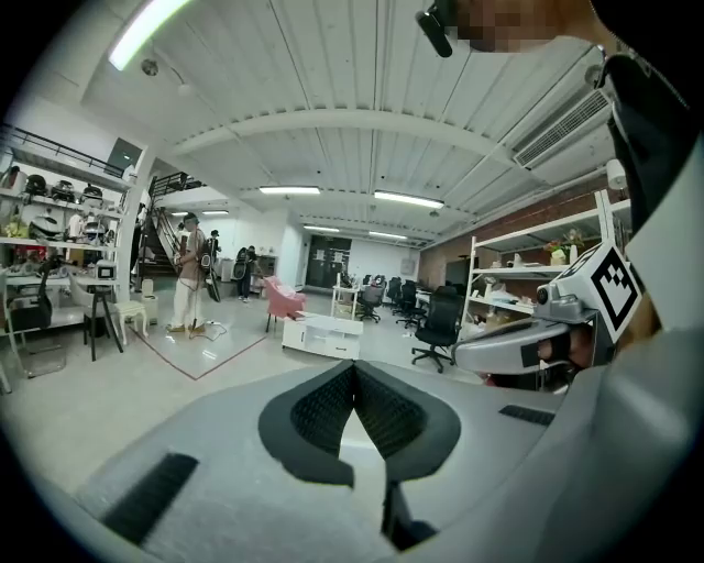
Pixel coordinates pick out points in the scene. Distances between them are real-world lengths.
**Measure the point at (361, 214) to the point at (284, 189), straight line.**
8.3 ft.

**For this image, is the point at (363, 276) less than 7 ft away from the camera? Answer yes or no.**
No.

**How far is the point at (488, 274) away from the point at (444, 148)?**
6.2 ft.

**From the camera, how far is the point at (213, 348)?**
5.2 ft.

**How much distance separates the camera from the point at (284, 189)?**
9.2 ft.

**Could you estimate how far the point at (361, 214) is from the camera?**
15.6 ft.

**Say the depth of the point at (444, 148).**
5.7 ft.

